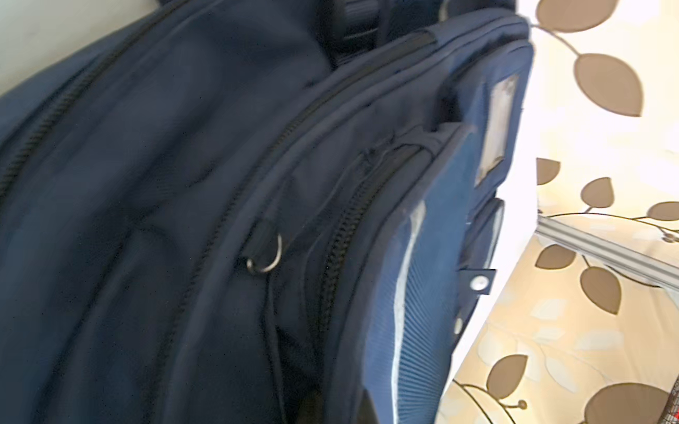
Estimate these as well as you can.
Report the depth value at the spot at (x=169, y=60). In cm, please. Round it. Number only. 11
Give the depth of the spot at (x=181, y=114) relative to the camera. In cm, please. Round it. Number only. 12
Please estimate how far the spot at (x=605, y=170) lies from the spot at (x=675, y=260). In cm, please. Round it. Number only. 25
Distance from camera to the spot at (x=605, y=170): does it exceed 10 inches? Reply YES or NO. YES
